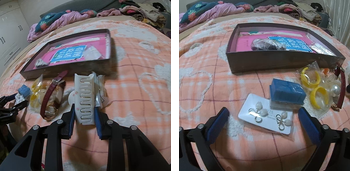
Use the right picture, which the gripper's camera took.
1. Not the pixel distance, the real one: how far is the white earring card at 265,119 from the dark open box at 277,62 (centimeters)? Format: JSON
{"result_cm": 9}
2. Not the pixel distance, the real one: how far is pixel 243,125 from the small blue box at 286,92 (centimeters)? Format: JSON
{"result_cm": 7}
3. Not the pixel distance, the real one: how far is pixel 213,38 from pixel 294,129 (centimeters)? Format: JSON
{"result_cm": 33}
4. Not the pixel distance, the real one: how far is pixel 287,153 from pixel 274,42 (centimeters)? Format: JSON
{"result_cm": 19}
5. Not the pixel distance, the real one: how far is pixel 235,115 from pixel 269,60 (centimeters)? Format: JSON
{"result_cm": 10}
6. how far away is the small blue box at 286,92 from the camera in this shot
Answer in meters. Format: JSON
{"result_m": 0.10}
